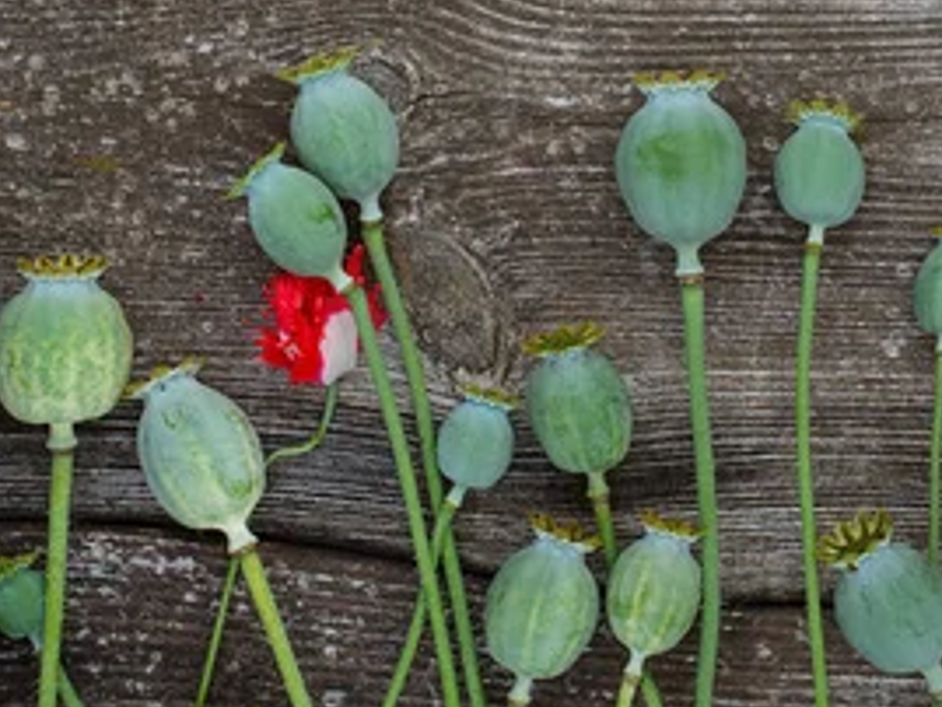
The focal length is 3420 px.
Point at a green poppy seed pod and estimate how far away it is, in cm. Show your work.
Pixel: (681, 166)
Edge pixels: (674, 75), (691, 274)
Apparent size = √((691 - 674)² + (274 - 75)²) = 200 px
True size ≈ 5.1 cm
Distance from the camera = focal length · true size / apparent size = 3420 · 5.1 / 200 = 87.2 cm
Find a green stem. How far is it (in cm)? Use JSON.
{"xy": [471, 684], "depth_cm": 88.3}
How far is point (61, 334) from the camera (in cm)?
84.5
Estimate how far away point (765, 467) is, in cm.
92.1
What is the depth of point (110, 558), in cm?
92.6
